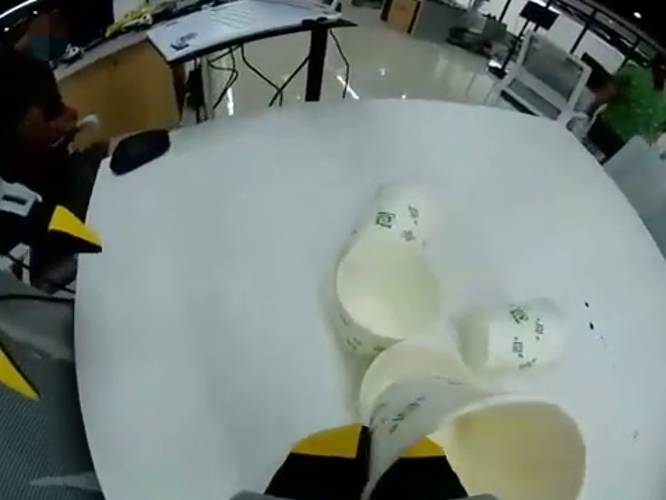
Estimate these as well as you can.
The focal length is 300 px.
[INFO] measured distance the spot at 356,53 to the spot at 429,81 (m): 0.857
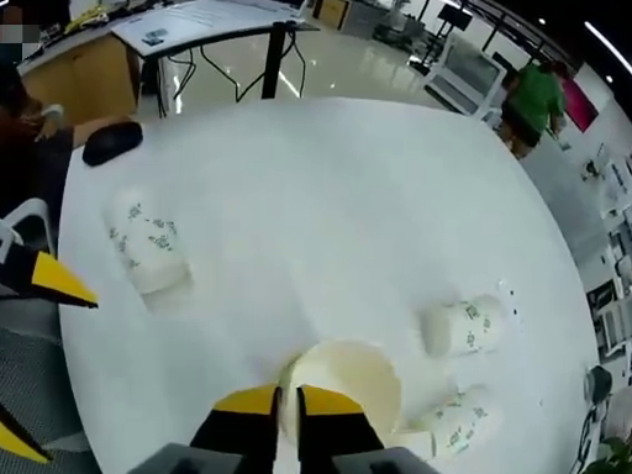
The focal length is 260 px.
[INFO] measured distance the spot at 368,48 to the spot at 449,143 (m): 3.968
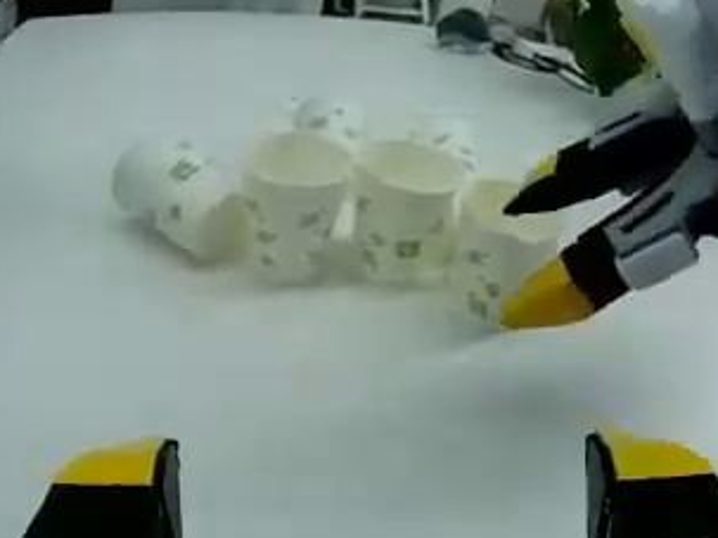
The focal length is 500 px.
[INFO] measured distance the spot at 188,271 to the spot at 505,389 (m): 0.223
